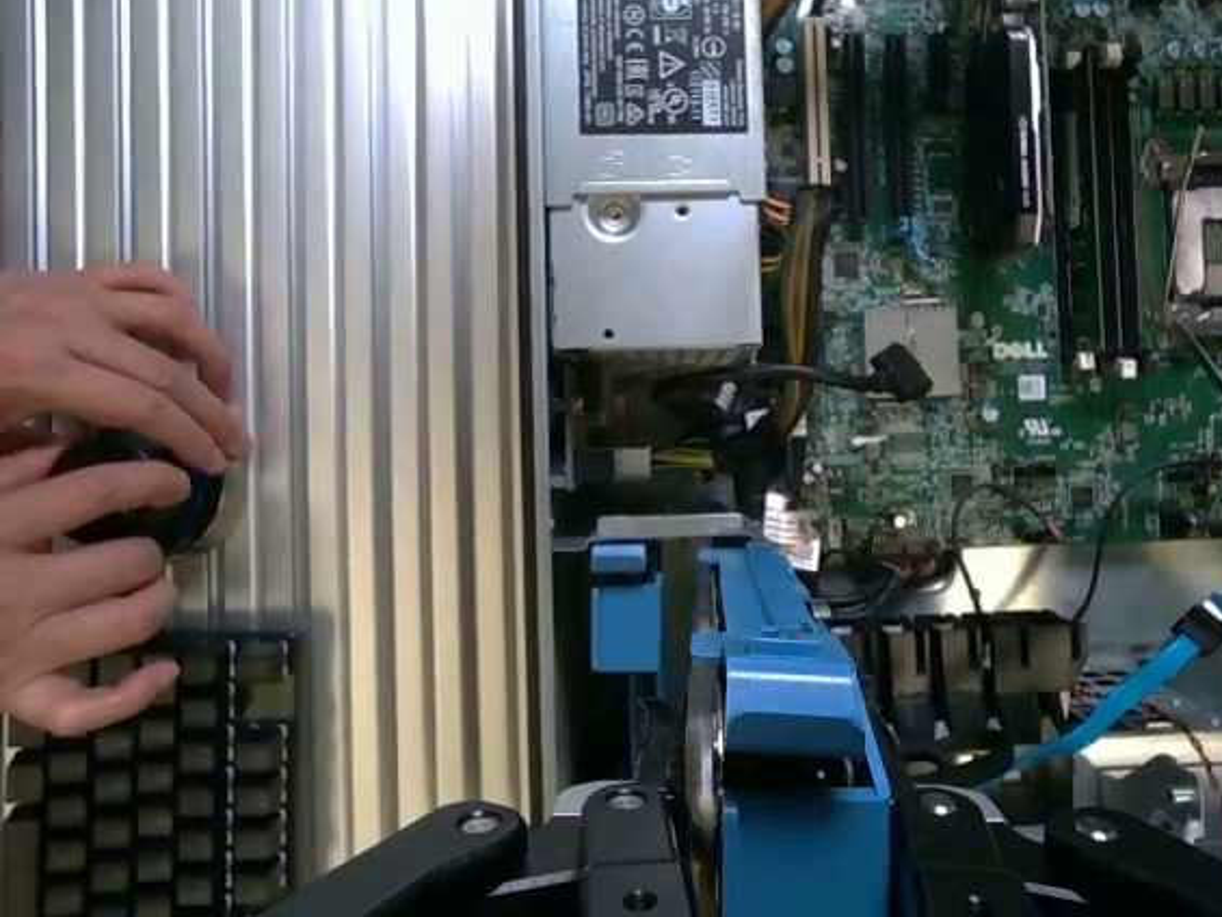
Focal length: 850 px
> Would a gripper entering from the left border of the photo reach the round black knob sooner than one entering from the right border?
yes
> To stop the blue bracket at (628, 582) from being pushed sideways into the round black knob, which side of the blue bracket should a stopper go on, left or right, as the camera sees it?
left
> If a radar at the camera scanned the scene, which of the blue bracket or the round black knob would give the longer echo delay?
the round black knob
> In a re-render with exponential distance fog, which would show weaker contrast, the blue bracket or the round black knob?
the round black knob
